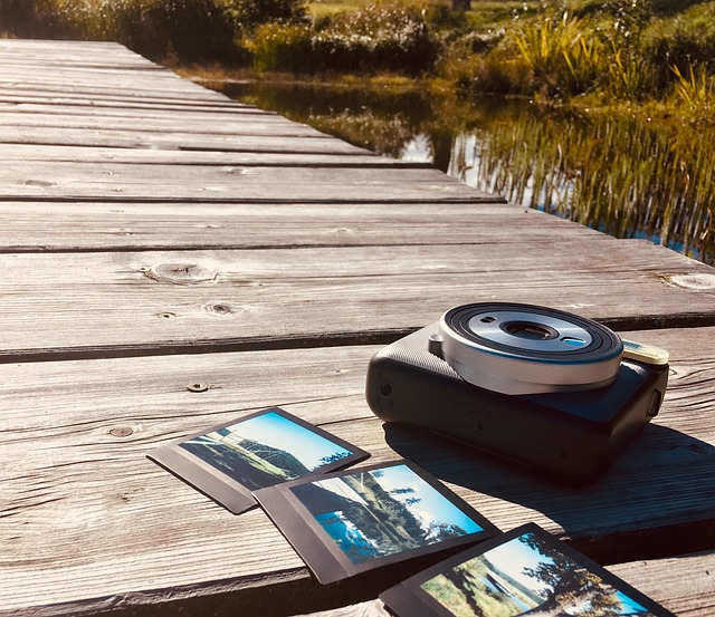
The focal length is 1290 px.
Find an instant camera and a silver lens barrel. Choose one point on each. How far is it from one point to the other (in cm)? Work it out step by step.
Instant camera: pixel (523, 385), depth ≈ 60.0 cm
Silver lens barrel: pixel (527, 347), depth ≈ 60.4 cm
Gap across the image ≈ 1.8 cm
Depth gap = 60.4 − 60.0 = 0.4 cm
Total distance = √(gap across the image² + depth gap²) = √(1.8² + 0.4²) = 1.8 cm
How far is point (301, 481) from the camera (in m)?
0.58
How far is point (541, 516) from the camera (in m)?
0.59
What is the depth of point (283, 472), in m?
0.60
